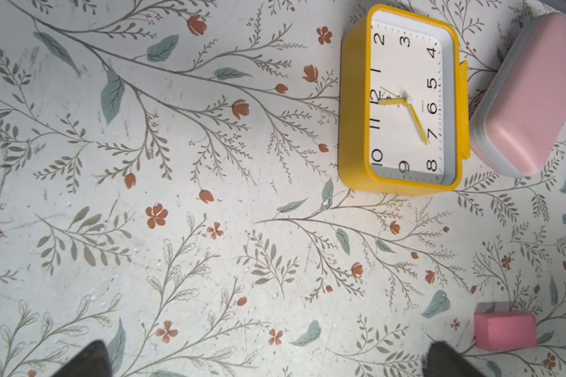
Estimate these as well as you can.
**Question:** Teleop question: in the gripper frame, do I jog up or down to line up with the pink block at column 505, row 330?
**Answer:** It's down.

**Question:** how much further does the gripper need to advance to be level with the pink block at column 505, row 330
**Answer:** 14.2 cm along the approach axis.

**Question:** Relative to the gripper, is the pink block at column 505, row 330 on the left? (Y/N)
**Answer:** N

